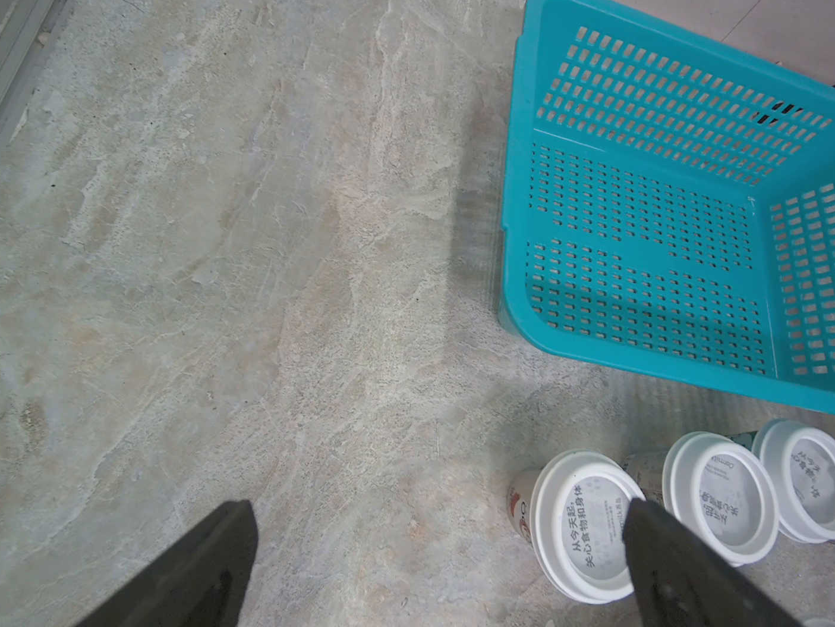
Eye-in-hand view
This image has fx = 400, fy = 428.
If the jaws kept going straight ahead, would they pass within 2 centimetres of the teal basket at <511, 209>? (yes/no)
no

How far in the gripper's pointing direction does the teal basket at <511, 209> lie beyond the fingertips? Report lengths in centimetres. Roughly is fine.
16 centimetres

